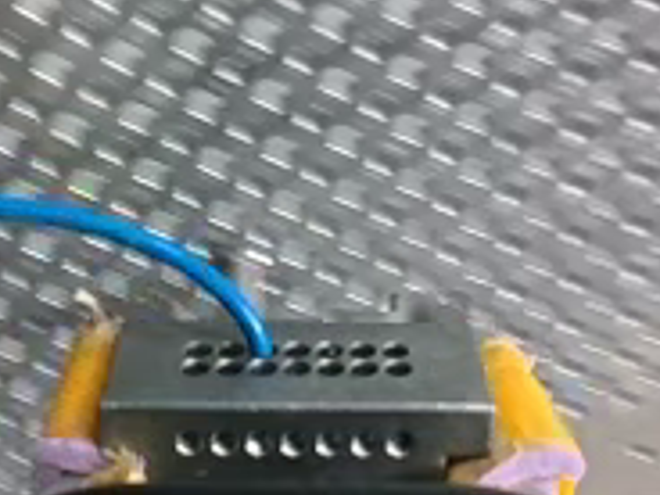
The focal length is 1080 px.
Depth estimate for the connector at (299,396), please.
114 mm

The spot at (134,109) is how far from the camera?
314 mm

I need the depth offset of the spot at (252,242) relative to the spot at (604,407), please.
-58 mm

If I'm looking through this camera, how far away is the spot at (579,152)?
337 mm

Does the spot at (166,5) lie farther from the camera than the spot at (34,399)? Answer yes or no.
no

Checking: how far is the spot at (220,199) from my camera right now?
335 mm

